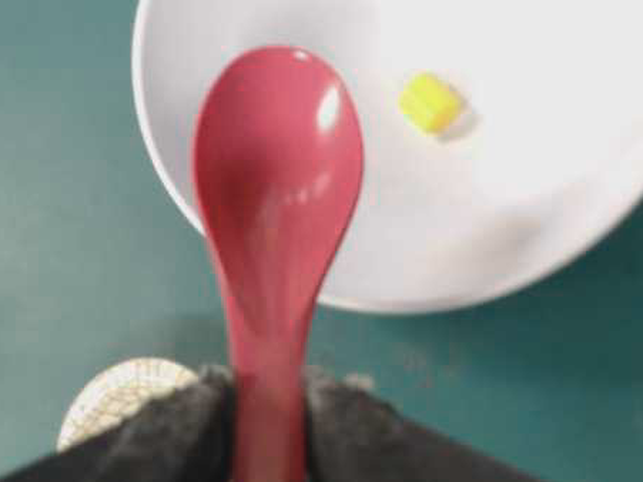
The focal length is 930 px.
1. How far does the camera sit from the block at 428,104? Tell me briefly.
The depth of the block at 428,104 is 277mm.
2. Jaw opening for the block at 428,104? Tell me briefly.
The true width of the block at 428,104 is 18mm.
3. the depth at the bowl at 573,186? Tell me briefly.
Relative to the camera, the bowl at 573,186 sits at a depth of 258mm.
